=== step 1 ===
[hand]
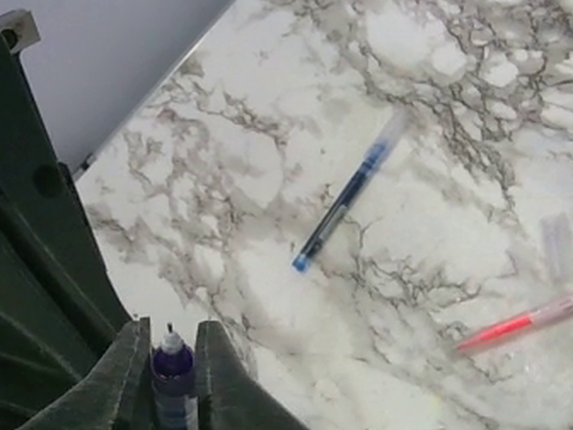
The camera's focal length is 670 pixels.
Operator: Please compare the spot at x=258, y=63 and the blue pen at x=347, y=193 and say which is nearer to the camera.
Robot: the blue pen at x=347, y=193
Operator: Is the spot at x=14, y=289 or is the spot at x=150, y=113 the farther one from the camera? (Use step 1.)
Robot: the spot at x=150, y=113
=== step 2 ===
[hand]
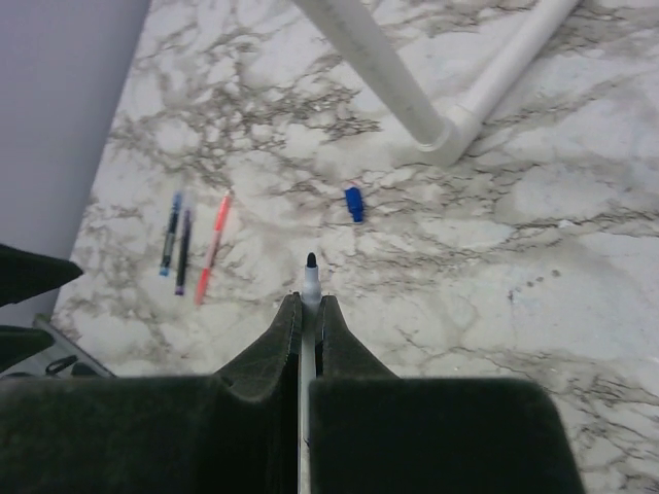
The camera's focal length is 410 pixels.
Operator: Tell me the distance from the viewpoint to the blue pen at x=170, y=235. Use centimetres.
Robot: approximately 54.7 cm
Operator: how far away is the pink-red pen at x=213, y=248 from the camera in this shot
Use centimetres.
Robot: approximately 49.7 cm
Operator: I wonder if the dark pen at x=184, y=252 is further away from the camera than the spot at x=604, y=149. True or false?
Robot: true
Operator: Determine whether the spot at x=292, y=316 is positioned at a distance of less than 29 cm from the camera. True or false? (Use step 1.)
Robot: false
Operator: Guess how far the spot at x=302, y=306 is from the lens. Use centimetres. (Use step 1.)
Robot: approximately 48.9 cm
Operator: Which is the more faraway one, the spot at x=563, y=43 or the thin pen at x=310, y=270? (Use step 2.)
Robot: the spot at x=563, y=43
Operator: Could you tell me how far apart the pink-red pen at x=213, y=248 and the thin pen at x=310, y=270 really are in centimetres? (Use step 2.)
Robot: approximately 38.0 cm
